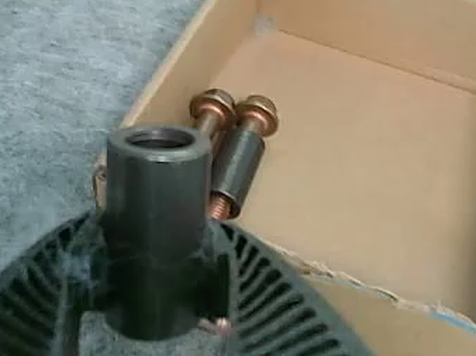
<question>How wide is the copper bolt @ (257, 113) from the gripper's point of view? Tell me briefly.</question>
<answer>Probably around 1.7 cm.</answer>
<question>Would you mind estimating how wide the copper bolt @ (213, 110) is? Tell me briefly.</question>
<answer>It measures about 1.9 cm.</answer>
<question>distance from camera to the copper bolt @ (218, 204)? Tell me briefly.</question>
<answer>The depth is 24.2 cm.</answer>
